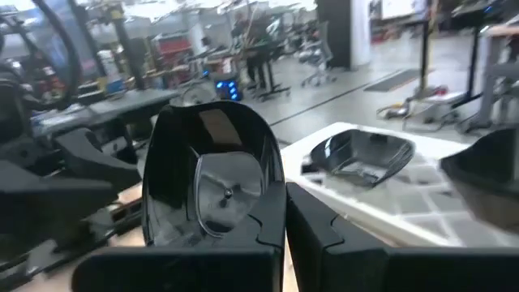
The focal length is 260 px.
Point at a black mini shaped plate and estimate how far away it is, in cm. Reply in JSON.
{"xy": [362, 156], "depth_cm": 26.0}
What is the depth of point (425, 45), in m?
2.929
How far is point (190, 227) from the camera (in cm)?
14.4
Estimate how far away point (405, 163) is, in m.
0.218
